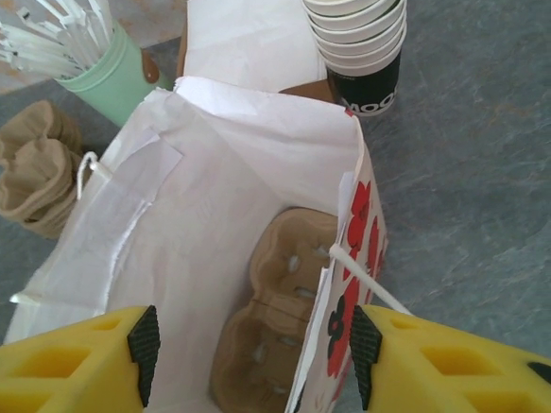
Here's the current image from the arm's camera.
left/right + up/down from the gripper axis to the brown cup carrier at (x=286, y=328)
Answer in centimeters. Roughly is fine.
Go 3 centimeters to the right and 20 centimeters down.
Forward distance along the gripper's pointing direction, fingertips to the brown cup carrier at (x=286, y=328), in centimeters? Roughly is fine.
Something like 18 centimeters.
